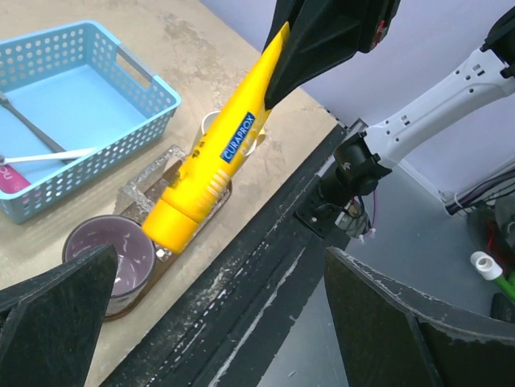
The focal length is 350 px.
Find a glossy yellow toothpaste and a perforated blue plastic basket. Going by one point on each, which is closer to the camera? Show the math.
Glossy yellow toothpaste: at (187, 201), depth ~ 19.6 cm
Perforated blue plastic basket: at (59, 72), depth ~ 57.6 cm
Depths: 19.6 < 57.6
Closer: glossy yellow toothpaste
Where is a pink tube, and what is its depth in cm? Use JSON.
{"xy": [7, 179], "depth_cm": 43.6}
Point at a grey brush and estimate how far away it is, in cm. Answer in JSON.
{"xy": [0, 97], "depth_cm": 49.9}
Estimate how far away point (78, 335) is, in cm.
11.1
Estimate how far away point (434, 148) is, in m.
0.800
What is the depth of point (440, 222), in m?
0.781
